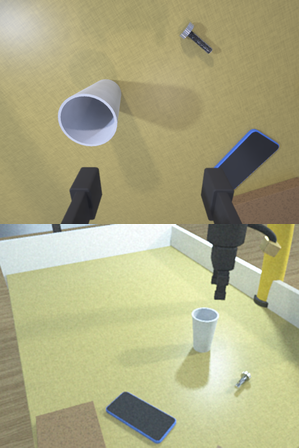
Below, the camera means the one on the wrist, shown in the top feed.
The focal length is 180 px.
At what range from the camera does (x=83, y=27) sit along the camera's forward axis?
10.92 inches

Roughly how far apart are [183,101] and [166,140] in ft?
0.278

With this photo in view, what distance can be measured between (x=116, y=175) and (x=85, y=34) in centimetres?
28.0

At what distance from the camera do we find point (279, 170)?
0.388 m

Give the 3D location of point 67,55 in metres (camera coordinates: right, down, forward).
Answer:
(-0.130, -0.091, 0.293)

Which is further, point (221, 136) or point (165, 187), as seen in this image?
point (165, 187)

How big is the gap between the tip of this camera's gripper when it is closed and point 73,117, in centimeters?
17.1

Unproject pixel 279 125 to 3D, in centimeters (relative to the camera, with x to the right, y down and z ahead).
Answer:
(24.3, 2.6, 34.5)

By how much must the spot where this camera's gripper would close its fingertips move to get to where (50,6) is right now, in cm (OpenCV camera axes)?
(-14.4, -19.6, 15.1)

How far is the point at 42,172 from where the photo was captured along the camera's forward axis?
39.1 cm

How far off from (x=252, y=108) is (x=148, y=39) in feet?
0.716

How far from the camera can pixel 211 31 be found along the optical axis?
28.0 centimetres

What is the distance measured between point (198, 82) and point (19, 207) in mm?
491

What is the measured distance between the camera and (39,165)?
0.382m

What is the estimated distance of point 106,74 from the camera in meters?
0.306

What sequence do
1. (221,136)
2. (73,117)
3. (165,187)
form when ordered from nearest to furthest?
(73,117) → (221,136) → (165,187)

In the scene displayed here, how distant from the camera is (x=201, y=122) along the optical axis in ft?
1.122

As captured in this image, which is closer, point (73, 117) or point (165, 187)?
point (73, 117)

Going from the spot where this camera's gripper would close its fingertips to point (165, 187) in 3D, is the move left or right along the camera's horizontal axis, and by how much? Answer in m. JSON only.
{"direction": "right", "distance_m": 0.034}

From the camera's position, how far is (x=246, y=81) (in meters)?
0.311

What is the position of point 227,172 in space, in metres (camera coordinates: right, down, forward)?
(0.160, 0.126, 0.380)

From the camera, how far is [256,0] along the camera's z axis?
0.263m

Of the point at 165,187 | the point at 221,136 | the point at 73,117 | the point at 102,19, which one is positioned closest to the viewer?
the point at 73,117

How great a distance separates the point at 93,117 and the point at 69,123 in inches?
1.94

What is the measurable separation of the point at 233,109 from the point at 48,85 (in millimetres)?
326

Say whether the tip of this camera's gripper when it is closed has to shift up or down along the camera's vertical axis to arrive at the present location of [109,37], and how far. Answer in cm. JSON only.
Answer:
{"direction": "up", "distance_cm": 15.8}

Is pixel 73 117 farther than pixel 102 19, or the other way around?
pixel 102 19
